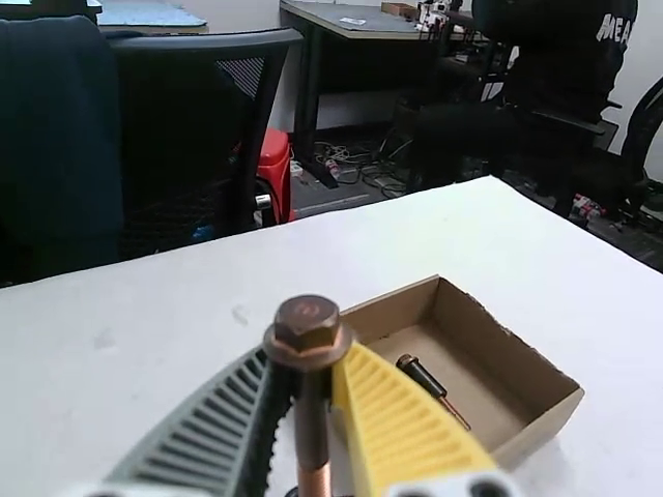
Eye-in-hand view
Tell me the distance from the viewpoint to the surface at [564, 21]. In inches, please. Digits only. 54.4
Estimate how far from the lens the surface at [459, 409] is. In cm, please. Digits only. 35.2
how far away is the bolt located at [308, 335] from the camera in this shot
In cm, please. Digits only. 10.8
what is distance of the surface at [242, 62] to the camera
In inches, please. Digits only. 22.2
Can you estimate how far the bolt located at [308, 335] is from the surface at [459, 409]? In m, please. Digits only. 0.282
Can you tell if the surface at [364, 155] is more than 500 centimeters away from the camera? No
